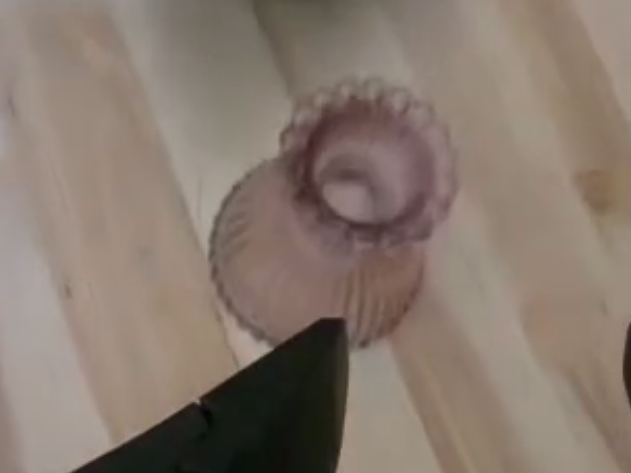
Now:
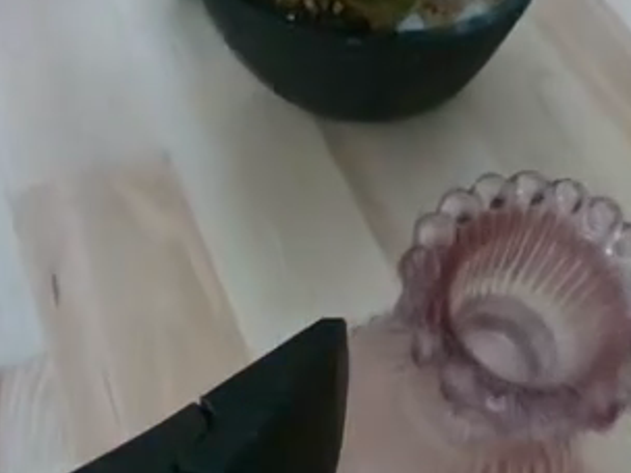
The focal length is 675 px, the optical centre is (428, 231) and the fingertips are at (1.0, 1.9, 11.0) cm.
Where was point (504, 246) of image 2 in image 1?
[357, 127]
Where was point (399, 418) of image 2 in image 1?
[283, 232]
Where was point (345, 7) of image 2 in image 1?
out of view
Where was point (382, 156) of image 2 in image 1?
[297, 17]
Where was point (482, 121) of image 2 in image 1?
out of view
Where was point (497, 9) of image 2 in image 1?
out of view
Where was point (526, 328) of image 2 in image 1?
[373, 180]
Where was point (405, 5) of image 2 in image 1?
out of view
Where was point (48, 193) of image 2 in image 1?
[1, 25]
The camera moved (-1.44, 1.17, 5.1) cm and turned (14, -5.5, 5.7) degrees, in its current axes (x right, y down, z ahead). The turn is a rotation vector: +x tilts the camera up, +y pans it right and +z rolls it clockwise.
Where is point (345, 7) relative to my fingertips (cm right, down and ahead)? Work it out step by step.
Same point in image 1: out of view, so can't triangulate
Depth by eye ~ 16.5 cm
Right of the camera = (x - centre x) * depth / focal length = (345 - 428) * 16.5 / 675 = -2.0 cm
Down from the camera = (y - centre y) * depth / focal length = (7 - 231) * 16.5 / 675 = -5.5 cm
Offset = (right, down, depth) - fingertips = (-2.0, -5.5, 16.5) - (1.0, 1.9, 11.0) = (-3.0, -7.4, 5.5) cm
Would the fingertips close on that exact spot? no
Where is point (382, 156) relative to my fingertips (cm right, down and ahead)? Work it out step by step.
Same point in image 1: (297, 17)
Lens distortion: small
Without the rotation = (297, 17) rotated by (-14, 5.5, -5.7) degrees = (356, 200)
Shift in y = 200 - 156 = 44 px
Pixels from centre = 200 - 231 = -31 px
Depth = (focal length * move down - pixels from centre * move ahead) / shift = (675 * 1.17 - (-31) * 5.1) / 44 = (789.75 - (-158.1)) / 44 = 947.85 / 44 = 21.5 cm
Right of the camera = (x - centre x) * depth / focal length = (382 - 428) * 21.5 / 675 = -1.5 cm
Down from the camera = (y - centre y) * depth / focal length = (156 - 231) * 21.5 / 675 = -2.4 cm
Offset = (right, down, depth) - fingertips = (-1.5, -2.4, 21.5) - (1.0, 1.9, 11.0) = (-2.5, -4.3, 10.5) cm
Would the fingertips close on that exact spot? no
